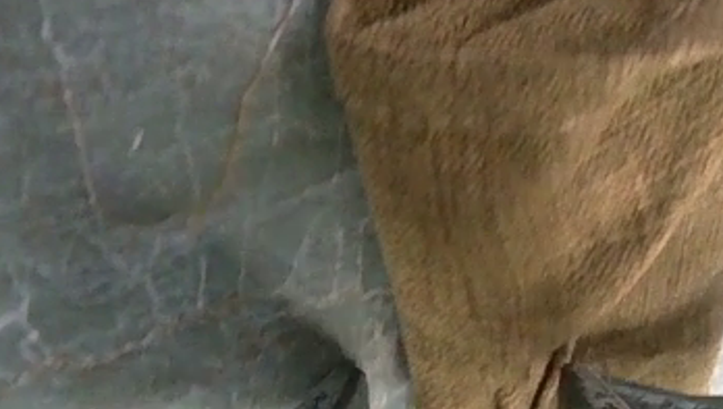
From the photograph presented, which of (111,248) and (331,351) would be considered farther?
(331,351)

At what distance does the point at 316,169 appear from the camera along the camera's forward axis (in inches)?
4.65

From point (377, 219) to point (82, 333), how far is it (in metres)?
0.04

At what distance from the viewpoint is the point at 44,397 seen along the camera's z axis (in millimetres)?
110

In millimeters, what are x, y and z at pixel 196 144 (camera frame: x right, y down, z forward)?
(-18, -7, 104)

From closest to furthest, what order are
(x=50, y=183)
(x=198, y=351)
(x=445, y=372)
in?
1. (x=50, y=183)
2. (x=198, y=351)
3. (x=445, y=372)

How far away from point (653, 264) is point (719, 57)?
5.3 cm

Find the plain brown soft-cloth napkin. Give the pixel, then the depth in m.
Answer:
(572, 82), 0.104 m

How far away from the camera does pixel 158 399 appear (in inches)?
4.84

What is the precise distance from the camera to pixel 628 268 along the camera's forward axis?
13.9 centimetres

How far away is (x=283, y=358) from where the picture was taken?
0.14 metres

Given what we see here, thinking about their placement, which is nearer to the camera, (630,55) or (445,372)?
(630,55)

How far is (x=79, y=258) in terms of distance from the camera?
103mm

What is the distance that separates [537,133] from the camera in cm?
10.7

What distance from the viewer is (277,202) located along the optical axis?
0.12m

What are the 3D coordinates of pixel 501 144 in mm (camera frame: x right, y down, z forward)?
(17, -7, 108)

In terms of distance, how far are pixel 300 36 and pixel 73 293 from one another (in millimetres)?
39

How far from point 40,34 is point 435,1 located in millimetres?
44
